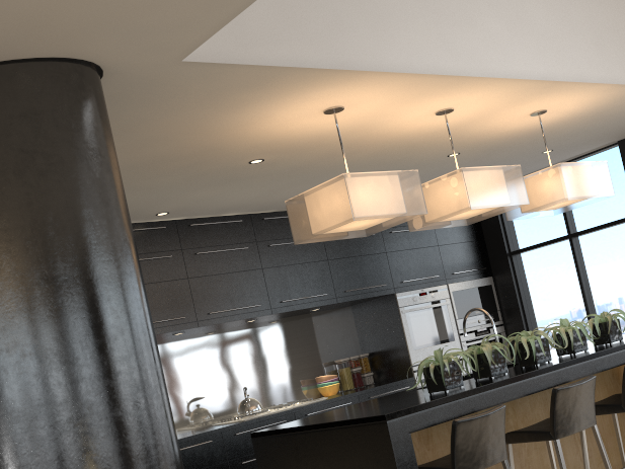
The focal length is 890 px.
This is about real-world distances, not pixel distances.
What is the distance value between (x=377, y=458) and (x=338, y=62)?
1.92 m

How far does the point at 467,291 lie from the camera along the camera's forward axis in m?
9.07

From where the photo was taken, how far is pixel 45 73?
3.58m

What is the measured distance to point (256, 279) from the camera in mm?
7593

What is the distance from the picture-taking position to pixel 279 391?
8265 millimetres

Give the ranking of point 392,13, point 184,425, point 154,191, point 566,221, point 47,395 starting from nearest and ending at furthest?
point 47,395 < point 392,13 < point 154,191 < point 184,425 < point 566,221

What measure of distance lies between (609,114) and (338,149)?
2262 millimetres

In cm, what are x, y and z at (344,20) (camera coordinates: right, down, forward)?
(17, -105, 453)

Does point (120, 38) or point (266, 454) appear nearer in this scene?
point (120, 38)

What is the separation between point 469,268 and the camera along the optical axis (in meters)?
9.16

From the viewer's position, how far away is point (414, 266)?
8.70 m

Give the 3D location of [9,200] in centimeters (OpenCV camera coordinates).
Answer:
(-112, -12, 346)

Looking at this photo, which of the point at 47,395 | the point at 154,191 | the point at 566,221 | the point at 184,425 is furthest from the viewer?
the point at 566,221

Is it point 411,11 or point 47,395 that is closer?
point 47,395

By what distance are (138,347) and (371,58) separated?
1962 millimetres

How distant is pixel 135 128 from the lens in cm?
470

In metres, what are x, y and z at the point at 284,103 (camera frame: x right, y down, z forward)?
(-0.14, -0.68, 4.80)

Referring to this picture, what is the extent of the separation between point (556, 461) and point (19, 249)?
3.64m

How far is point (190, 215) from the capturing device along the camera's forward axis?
286 inches

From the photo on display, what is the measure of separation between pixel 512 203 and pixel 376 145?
1.18 m

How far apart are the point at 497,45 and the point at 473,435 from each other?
7.60 feet

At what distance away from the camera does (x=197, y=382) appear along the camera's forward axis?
7.80 metres

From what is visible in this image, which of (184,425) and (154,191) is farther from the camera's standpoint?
(184,425)
